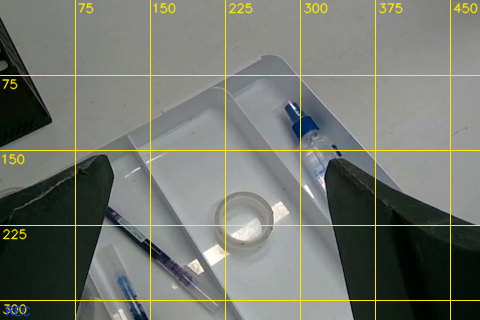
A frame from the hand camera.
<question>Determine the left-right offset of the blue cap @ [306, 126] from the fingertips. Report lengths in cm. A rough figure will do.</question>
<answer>right 8</answer>
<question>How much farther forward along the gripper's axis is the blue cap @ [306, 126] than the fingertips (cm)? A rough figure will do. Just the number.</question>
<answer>16</answer>
